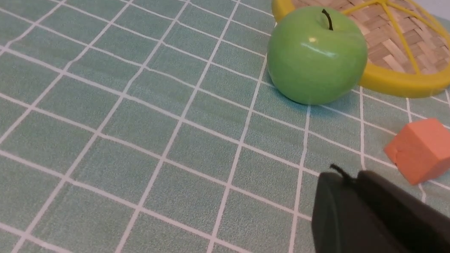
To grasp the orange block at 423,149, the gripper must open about 4.8 centimetres.
